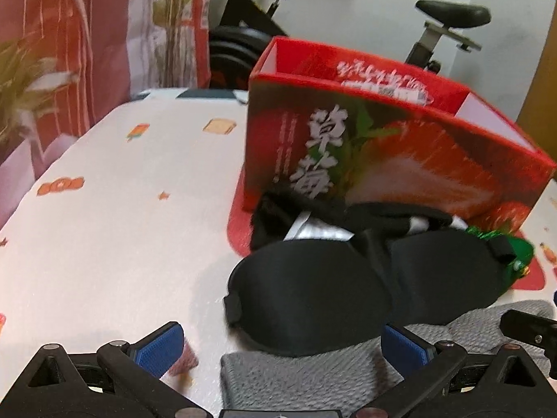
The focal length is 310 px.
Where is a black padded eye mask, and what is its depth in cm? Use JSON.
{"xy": [299, 298], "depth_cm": 19.0}
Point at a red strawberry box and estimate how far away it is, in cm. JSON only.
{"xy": [347, 124], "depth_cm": 21.0}
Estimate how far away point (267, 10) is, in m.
0.725
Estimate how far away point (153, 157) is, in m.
0.325
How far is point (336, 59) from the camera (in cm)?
35.3
